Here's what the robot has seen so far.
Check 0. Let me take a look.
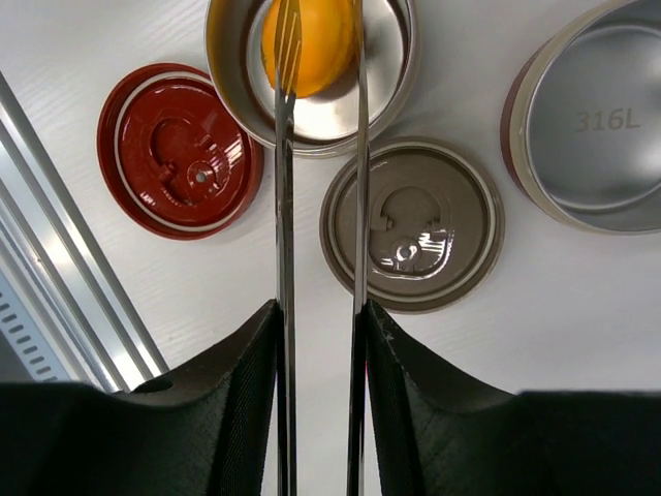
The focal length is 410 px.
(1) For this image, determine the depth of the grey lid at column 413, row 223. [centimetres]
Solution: 27 cm
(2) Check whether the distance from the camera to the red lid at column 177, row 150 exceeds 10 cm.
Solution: yep
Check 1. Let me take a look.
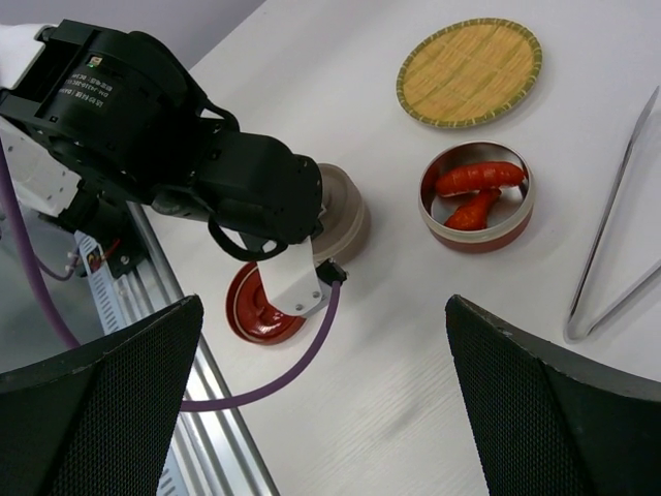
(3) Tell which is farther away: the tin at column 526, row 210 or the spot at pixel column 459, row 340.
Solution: the tin at column 526, row 210
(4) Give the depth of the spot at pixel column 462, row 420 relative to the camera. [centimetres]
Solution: 38 cm
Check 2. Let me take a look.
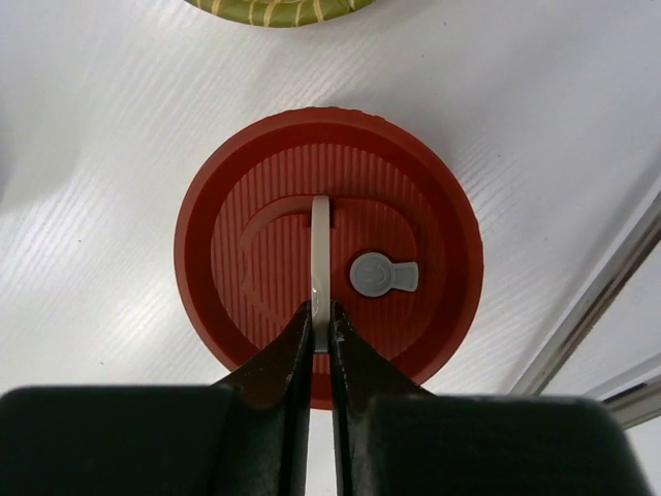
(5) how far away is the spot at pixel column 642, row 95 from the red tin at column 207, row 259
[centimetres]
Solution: 19 cm
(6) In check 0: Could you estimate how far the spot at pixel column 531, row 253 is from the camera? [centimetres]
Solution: 27 cm
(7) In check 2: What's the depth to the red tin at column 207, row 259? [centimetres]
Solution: 16 cm
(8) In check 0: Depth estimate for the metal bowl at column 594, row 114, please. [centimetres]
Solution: 23 cm
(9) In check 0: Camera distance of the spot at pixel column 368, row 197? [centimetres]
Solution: 26 cm
